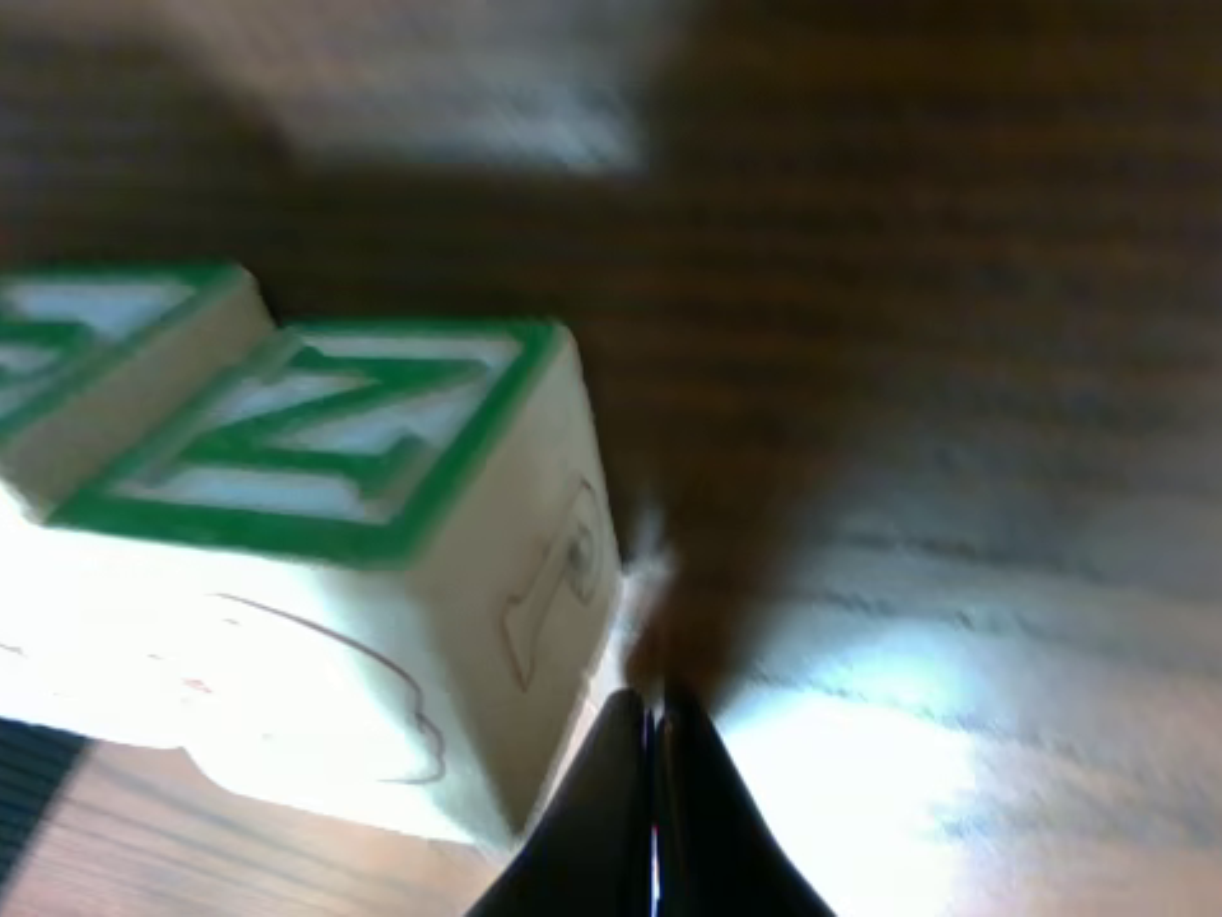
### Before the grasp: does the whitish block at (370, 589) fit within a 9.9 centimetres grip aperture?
yes

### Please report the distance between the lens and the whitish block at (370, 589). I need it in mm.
It's roughly 49 millimetres from the lens.

